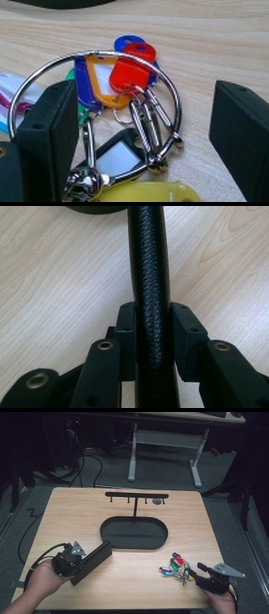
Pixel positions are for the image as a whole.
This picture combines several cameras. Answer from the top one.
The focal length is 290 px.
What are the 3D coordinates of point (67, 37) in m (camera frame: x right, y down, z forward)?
(-0.050, -0.047, 0.211)

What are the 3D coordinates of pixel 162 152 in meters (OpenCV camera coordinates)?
(0.013, 0.023, 0.132)

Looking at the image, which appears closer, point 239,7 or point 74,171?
point 74,171

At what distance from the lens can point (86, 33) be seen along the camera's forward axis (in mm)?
212

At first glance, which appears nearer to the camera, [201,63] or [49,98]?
[49,98]

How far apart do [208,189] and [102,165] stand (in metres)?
0.05

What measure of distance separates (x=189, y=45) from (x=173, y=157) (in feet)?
0.27

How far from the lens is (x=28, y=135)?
7.0 cm

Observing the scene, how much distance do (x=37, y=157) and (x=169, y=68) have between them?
0.12 m

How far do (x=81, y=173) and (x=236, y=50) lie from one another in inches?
4.86

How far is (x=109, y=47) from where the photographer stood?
0.653 ft

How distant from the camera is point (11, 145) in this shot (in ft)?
0.23

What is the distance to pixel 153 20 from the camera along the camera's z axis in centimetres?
21.3

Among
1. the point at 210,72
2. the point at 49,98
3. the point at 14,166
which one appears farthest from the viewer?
the point at 210,72

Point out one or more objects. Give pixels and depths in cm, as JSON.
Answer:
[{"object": "keys", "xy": [106, 126], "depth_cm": 15.5}]

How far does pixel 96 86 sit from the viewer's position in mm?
161

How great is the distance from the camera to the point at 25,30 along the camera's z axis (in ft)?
0.73

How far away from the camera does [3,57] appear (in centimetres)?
20.4
